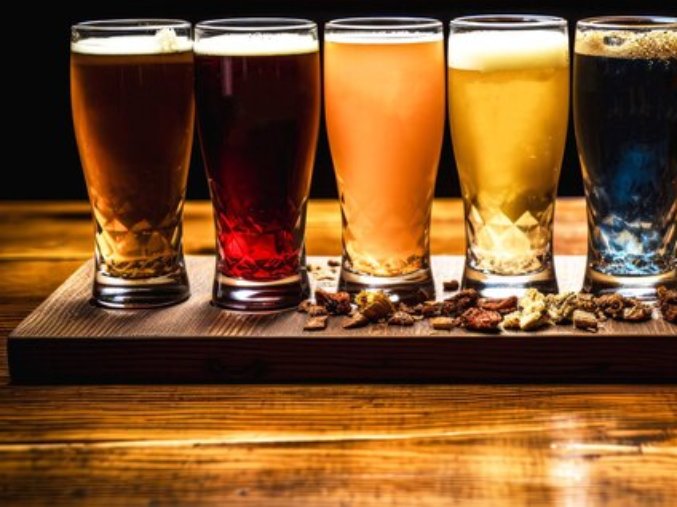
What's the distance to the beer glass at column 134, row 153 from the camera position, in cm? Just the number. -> 101.4
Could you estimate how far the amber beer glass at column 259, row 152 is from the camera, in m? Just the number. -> 1.016
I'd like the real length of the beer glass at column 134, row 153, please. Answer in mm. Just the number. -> 147
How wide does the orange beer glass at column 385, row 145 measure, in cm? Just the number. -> 5.7
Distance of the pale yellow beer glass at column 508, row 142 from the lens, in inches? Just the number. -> 40.9
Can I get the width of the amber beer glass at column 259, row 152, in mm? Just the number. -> 57
